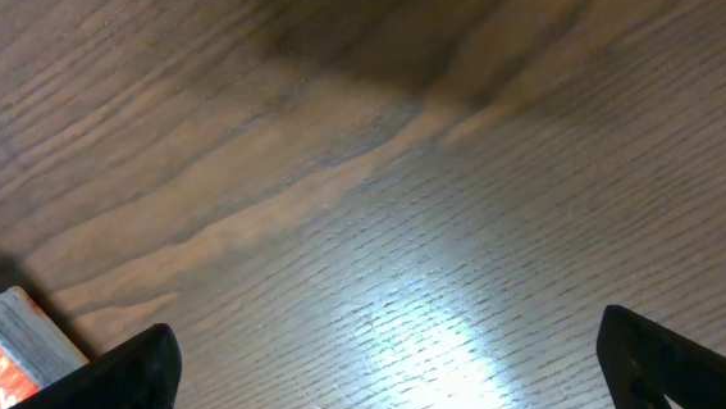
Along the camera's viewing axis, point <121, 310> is 20.3 cm out.
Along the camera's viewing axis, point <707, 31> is 14.8 cm out.
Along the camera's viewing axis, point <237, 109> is 17.6 cm out.
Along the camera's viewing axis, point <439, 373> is 19.0 cm out.
